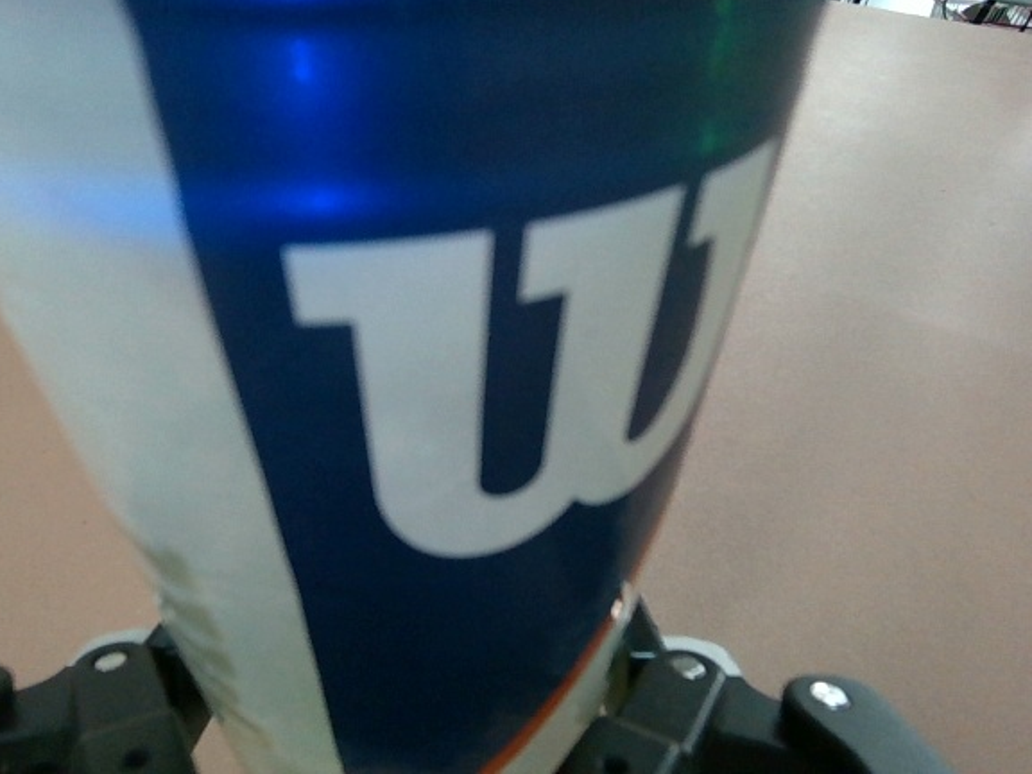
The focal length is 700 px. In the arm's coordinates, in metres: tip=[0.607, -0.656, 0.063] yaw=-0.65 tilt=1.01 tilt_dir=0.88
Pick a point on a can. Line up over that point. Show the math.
Can: at (361, 217)
Spot straight below the gripper: (419, 731)
Gap right in the image ≈ -0.005 m
Gap up in the image ≈ -0.035 m, after correcting for the viewing angle (in raw pixels, the point is above the landing spot)
Image right, in the arm's axes = (cos(yaw), sin(yaw)) = (cos(-0.65), sin(-0.65)) = (0.796, -0.605)
Image up, in the arm's axes = (-sin(yaw), cos(yaw)) = (0.605, 0.796)
Move = gap right * image right + gap up * image up = -0.005 * (0.796, -0.605) + (-0.035) * (0.605, 0.796) = (-0.025, -0.025) m
New position = tip + move = (0.607, -0.656) + (-0.025, -0.025) = (0.582, -0.681) m
Distance to move = sqrt((-0.025)^2 + (-0.025)^2) = 0.035 m
Lined up before the move (within 0.02 m)? 0.035 >= 0.02, so no
